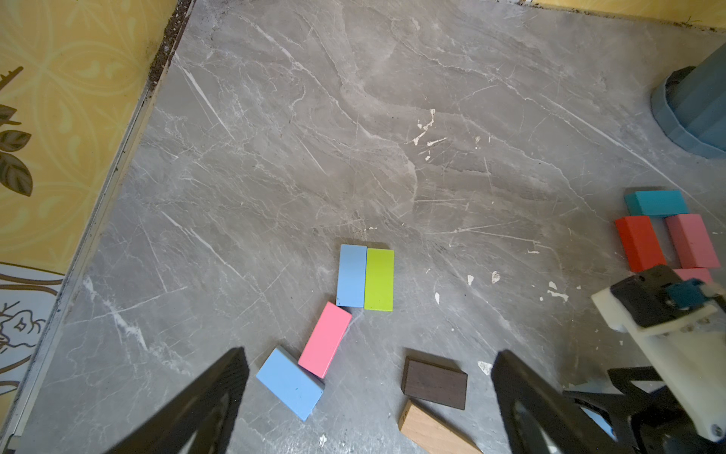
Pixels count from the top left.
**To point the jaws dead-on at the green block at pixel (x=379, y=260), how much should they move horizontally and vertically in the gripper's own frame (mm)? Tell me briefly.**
Shift 16mm to the right and 73mm down.

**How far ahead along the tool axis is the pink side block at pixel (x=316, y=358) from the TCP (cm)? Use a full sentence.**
To be level with the pink side block at pixel (x=316, y=358), the gripper must still advance 10.0cm.

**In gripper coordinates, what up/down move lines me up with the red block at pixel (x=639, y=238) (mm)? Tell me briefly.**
You'd move 66mm down.

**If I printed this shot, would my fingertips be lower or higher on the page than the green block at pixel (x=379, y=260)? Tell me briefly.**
In the shot, the fingertips appear lower than the green block at pixel (x=379, y=260).

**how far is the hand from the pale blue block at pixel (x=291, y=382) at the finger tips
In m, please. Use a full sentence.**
The distance separating the pale blue block at pixel (x=291, y=382) from the fingertips is 0.184m.

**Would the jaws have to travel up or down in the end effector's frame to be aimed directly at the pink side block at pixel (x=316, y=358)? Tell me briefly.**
Go down.

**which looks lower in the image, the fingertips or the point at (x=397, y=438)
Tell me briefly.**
The point at (x=397, y=438) is lower in the image.

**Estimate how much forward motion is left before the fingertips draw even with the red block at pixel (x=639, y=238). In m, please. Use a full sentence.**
Along where the gripper points, the separation between its tips and the red block at pixel (x=639, y=238) is 0.193m.

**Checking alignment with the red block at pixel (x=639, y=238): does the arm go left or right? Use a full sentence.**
To bring the tool in line with the red block at pixel (x=639, y=238), nudge it right.

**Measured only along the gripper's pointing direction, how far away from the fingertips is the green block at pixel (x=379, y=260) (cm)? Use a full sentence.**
Along the gripper's pointing direction, the green block at pixel (x=379, y=260) lies ahead of the fingertips by 16.4cm.

